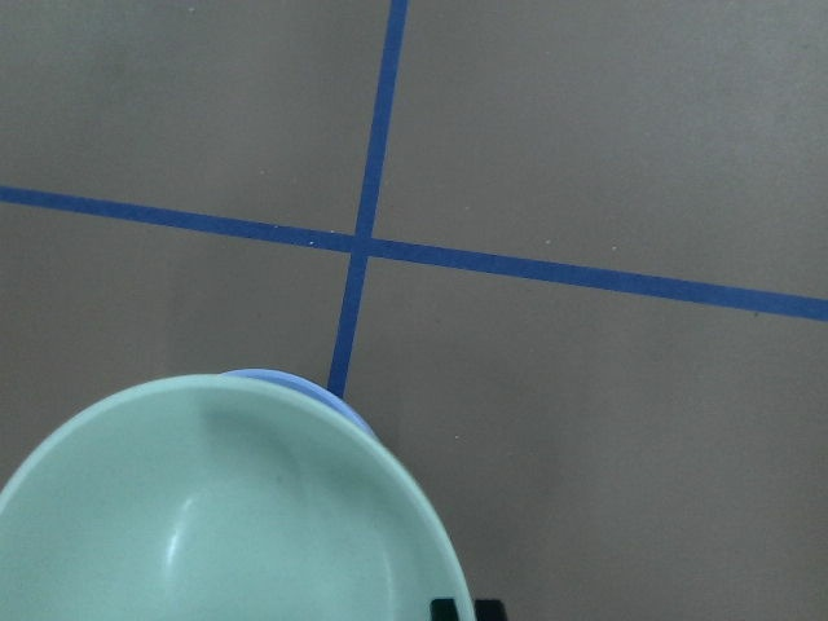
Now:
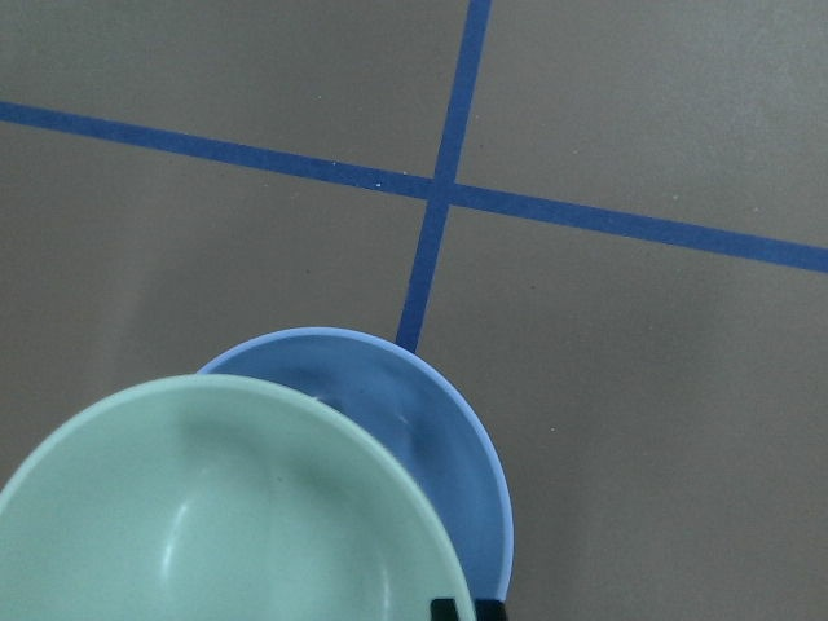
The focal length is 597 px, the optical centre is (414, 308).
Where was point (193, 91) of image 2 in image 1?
[163, 172]
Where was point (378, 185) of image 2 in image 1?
[311, 243]
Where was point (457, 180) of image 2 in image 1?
[373, 236]
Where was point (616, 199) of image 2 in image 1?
[501, 246]
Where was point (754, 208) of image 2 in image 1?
[613, 248]
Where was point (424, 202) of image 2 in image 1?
[348, 255]
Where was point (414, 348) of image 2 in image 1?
[345, 376]
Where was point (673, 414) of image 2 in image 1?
[551, 421]
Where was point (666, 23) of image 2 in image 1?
[538, 96]
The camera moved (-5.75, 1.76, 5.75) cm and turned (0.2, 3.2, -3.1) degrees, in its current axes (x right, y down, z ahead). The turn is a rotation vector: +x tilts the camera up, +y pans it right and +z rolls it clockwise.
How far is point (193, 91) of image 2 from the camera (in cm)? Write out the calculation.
Same point in image 1: (163, 172)
Lens distortion: small
Corrected for the turn = (163, 172) rotated by (-0.2, -3.2, 3.1) degrees = (131, 156)
Shift in y = 156 - 91 = 65 px
Pixels from centre = 156 - 308 = -152 px
Depth = (focal length * move down - pixels from centre * move ahead) / shift = (597 * 1.76 - (-152) * 5.75) / 65 = (1050.72 - (-874)) / 65 = 1924.72 / 65 = 29.6 cm
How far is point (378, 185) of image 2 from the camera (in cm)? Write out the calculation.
Same point in image 1: (311, 243)
Lens distortion: small
Corrected for the turn = (311, 243) rotated by (-0.2, -3.2, 3.1) degrees = (280, 238)
Shift in x = 280 - 378 = -98 px
Pixels from centre = 280 - 414 = -134 px
Depth = (focal length * move right - pixels from centre * move ahead) / shift = (597 * (-5.75) - (-134) * 5.75) / (-98) = (-3432.75 - (-770.5)) / (-98) = -2662.25 / (-98) = 27.2 cm
